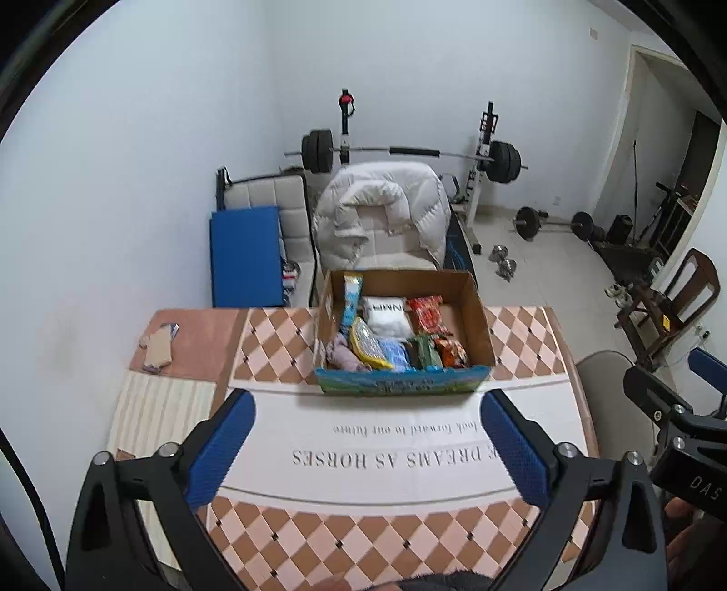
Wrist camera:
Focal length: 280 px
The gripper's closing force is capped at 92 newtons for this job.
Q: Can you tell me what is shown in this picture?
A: Two gripper jaws with blue pads reach over a diamond-patterned table holding an open box of packets, with chairs and a barbell on a rack behind it.
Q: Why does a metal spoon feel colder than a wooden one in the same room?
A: Metal conducts heat away from your hand faster than wood does.
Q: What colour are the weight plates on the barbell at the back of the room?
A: Black
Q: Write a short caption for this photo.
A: A box of assorted packets sits on a patterned table in a room with weightlifting gear.
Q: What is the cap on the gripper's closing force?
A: 92 newtons
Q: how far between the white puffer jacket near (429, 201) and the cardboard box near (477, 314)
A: 69.1 cm.
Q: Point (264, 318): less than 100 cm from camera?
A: Yes.
